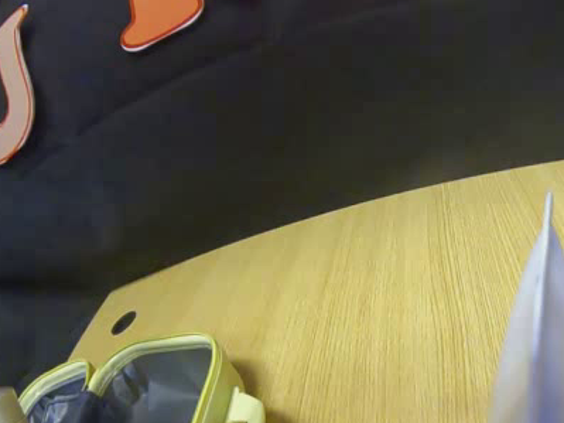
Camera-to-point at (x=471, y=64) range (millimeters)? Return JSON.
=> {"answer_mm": 508}
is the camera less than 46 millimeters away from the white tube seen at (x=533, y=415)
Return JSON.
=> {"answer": false}
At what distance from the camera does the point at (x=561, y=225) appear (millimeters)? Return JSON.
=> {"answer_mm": 435}
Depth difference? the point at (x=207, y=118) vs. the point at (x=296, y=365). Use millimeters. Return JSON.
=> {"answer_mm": 181}
